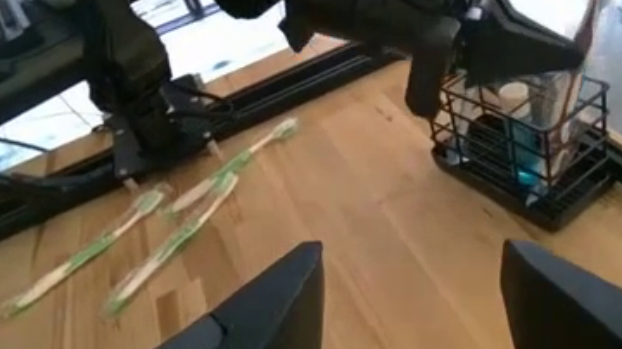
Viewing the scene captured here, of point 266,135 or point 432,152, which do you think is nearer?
point 432,152

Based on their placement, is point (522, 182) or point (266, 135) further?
point (266, 135)

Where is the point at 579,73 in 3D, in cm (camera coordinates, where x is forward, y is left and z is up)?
(37.6, -19.0, 7.1)

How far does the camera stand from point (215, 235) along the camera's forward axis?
582 millimetres

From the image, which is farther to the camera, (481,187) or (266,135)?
(266,135)

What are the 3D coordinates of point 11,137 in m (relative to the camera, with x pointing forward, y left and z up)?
(0.966, 0.488, 0.062)

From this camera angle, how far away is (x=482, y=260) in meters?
0.444

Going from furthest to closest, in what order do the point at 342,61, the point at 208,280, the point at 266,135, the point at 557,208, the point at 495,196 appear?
1. the point at 342,61
2. the point at 266,135
3. the point at 208,280
4. the point at 495,196
5. the point at 557,208

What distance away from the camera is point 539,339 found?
8.5cm

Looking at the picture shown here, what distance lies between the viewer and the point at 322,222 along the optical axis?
1.785 feet

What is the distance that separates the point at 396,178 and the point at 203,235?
206 mm

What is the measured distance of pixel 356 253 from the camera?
498mm

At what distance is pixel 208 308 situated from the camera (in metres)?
0.507

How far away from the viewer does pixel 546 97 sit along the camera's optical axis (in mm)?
407

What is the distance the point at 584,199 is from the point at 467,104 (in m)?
0.138

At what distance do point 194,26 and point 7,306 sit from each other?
10.784 ft

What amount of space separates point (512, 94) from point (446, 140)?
11.3 cm

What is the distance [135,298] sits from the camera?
0.550 meters

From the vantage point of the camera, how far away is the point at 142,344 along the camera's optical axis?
1.635 feet

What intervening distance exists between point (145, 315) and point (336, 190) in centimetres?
21.3

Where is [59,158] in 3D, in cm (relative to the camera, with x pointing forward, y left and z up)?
(83.6, 35.6, 2.4)

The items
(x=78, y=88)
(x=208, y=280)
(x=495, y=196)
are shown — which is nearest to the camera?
(x=495, y=196)

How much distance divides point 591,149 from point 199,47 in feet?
10.277
